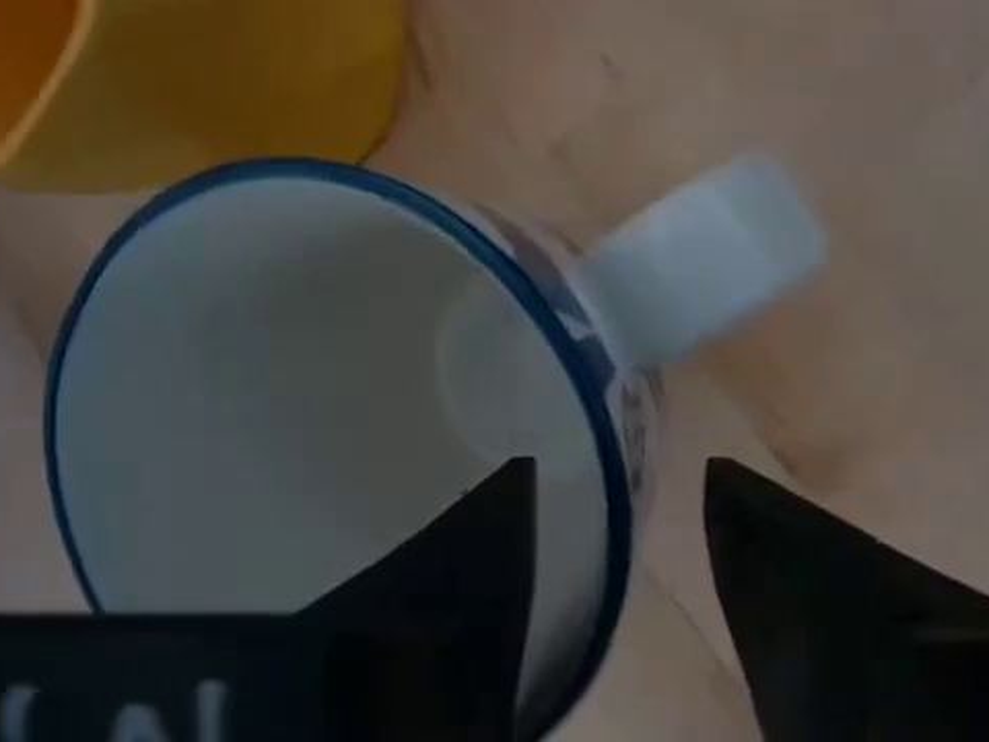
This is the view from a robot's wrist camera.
Operator: If I nudge the white mug horizontally to decrease its separation from the gripper, does it move right or left?
Robot: right
Operator: Suppose the picture is mirrored top-to-bottom. Is the white mug then to the left or right of the handle?
Robot: left
Operator: If a torch held at the camera lights two identical objects, which ends up lit more strongly, the white mug or the handle?
Robot: the handle
Operator: Should a rope on the handle be pulled leftwards to centre it in the frame?
Robot: yes
Operator: With y measured upward from the image's bottom edge, is the y of the white mug less than the y of the handle?
Robot: yes
